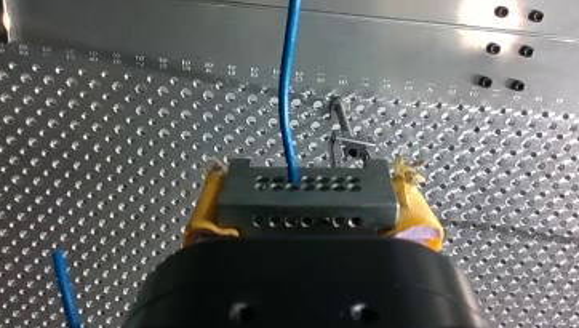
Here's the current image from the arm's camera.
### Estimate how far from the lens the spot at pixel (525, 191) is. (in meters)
Close to 0.468 meters.

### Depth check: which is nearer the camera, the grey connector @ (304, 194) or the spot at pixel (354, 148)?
Should be the grey connector @ (304, 194).

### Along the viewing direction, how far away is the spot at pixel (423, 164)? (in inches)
Close to 18.0 inches.

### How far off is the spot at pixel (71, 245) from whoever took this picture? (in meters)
I'd estimate 0.498 meters.

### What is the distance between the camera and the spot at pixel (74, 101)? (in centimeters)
Approximately 44.0 centimeters.

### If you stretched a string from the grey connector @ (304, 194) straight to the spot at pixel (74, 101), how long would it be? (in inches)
That's roughly 15.0 inches.

